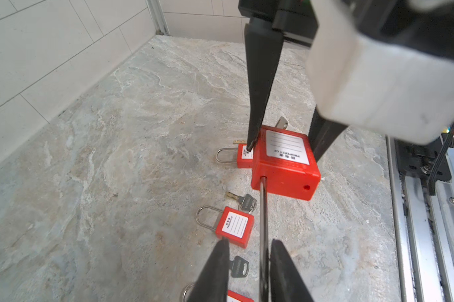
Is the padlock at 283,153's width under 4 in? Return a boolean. True
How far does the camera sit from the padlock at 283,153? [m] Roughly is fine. 0.14
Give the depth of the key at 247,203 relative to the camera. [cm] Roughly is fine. 35
